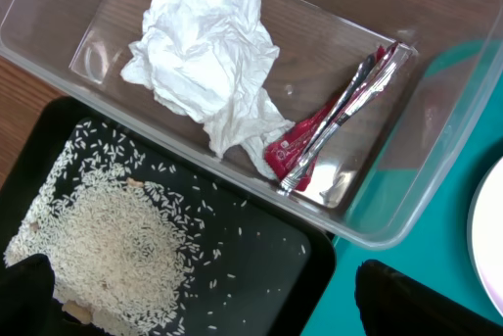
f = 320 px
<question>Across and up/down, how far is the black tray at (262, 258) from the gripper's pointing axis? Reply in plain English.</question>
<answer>Move 0.050 metres to the right and 0.128 metres down.</answer>
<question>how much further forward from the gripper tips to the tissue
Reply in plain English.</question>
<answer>Roughly 0.211 metres.</answer>
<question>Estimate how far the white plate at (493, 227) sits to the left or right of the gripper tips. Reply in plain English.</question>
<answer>Something like 0.224 metres to the right.</answer>
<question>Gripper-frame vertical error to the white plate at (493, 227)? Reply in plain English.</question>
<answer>Move the gripper 0.083 metres down.</answer>
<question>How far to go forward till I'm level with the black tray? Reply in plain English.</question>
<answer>About 0.143 metres, forward only.</answer>
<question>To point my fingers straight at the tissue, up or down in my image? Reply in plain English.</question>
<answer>Up, in the camera frame.</answer>
